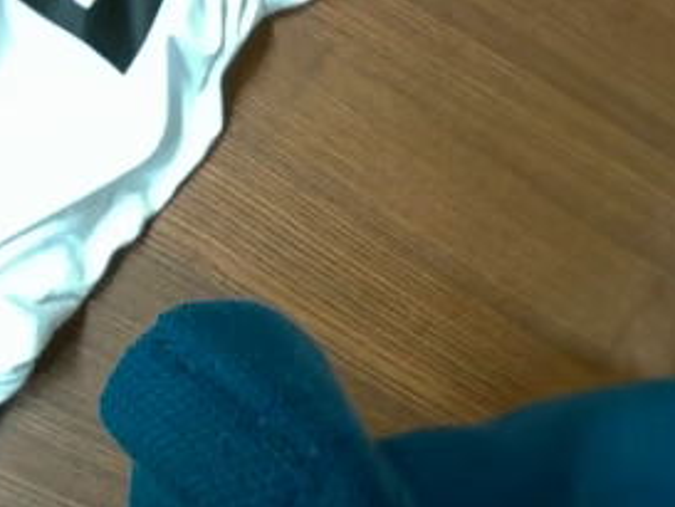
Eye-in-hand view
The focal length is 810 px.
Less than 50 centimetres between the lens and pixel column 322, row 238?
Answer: Yes
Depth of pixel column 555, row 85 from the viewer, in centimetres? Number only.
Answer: 33.3
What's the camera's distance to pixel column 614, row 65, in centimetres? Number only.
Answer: 33.8
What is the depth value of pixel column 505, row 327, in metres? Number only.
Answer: 0.319
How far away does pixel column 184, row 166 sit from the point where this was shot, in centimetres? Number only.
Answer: 29.6
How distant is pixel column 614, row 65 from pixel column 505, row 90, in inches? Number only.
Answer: 2.0
